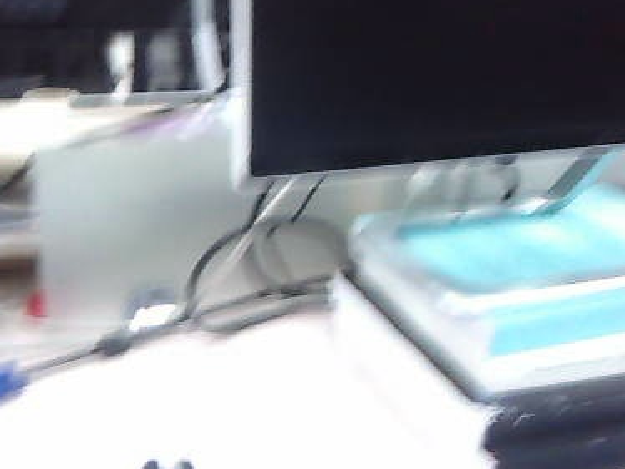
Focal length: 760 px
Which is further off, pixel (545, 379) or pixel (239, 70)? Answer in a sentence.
Pixel (545, 379) is the more distant one.
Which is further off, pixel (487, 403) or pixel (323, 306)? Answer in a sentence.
Pixel (323, 306) is the more distant one.
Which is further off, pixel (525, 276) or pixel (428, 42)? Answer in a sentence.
Pixel (525, 276) is the more distant one.
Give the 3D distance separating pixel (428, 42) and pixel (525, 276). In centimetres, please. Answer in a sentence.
I get 17.4 cm.
